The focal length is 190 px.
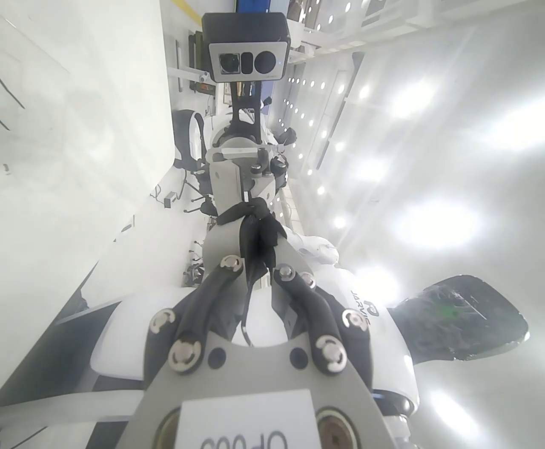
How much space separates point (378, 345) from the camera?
1.160 ft

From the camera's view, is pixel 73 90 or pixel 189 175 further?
pixel 189 175

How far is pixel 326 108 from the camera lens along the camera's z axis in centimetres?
621.7

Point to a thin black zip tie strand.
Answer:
[246,306]

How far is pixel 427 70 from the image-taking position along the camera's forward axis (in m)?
3.911

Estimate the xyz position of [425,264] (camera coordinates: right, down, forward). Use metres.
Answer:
(3.358, 0.858, 3.910)

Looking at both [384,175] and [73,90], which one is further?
[384,175]

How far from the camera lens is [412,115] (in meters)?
4.128

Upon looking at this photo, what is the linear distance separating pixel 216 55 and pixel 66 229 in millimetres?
328

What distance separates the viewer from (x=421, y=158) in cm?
398.5

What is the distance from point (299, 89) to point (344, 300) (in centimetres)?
803.6

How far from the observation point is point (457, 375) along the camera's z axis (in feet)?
9.928

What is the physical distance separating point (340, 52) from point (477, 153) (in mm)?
4728

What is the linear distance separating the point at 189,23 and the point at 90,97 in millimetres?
3076

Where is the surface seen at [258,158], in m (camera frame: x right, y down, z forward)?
(-0.004, -0.061, 0.177)

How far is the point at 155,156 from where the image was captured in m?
0.557

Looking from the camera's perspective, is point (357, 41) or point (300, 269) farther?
point (357, 41)

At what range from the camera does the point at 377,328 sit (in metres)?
0.372
